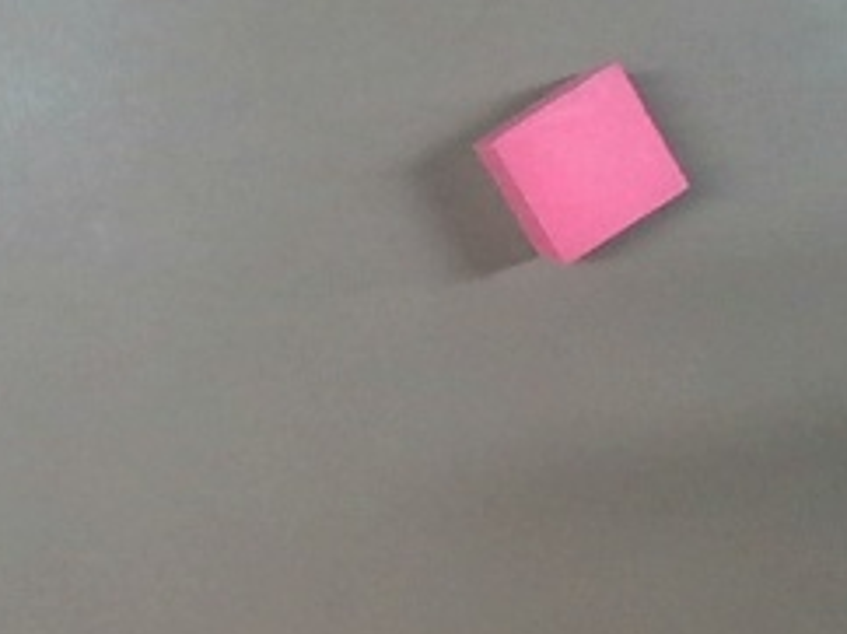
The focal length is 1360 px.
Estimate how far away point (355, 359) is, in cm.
61.8
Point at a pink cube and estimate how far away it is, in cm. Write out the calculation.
Pixel: (586, 169)
Edges: (511, 209), (652, 124)
Size in pixels = sqrt((652 - 511)^2 + (209 - 124)^2) = 165 px
Actual size: about 6.5 cm
Distance = focal length * actual size / size in pixels = 1360 * 6.5 / 165 = 53.6 cm
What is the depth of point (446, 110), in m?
0.599
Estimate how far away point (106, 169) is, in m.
0.605
